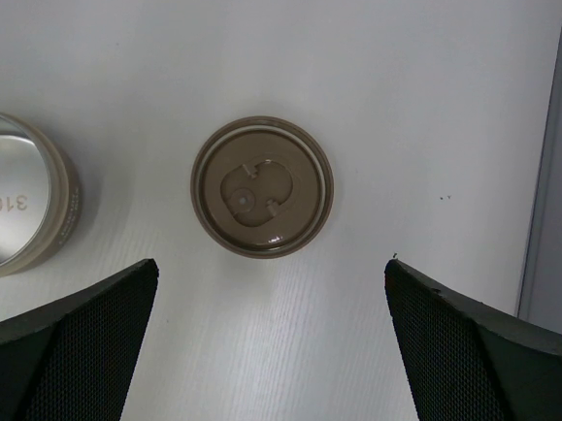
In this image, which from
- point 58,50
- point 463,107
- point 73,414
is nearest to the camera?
point 73,414

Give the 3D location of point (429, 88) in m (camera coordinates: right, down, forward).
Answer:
(0.141, -0.116, 0.362)

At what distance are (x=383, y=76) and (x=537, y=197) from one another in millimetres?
192

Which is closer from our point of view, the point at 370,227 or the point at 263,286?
the point at 263,286

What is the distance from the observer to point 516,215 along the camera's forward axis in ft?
1.199

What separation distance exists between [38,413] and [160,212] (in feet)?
0.800

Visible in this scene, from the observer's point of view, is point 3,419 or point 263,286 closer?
point 3,419

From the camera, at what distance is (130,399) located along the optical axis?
292mm

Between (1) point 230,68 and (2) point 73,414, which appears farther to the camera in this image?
(1) point 230,68

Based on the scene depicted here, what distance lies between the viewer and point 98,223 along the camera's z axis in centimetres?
30.1

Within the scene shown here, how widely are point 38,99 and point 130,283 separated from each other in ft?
0.849

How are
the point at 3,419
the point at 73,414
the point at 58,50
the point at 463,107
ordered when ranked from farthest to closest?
1. the point at 463,107
2. the point at 58,50
3. the point at 73,414
4. the point at 3,419

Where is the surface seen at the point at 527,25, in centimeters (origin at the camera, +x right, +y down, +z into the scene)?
(25.1, -18.8, 38.8)

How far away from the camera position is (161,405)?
0.969ft

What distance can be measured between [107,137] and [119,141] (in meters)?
0.010

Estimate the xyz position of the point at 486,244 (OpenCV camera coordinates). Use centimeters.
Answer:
(19.4, 3.3, 35.7)

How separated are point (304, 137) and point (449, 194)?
149 mm

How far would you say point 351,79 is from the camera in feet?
1.146

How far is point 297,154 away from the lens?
12.81 inches

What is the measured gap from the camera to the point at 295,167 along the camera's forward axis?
12.78 inches

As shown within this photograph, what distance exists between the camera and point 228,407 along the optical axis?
11.97 inches

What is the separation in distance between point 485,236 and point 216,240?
0.250 meters

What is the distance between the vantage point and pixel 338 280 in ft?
1.081
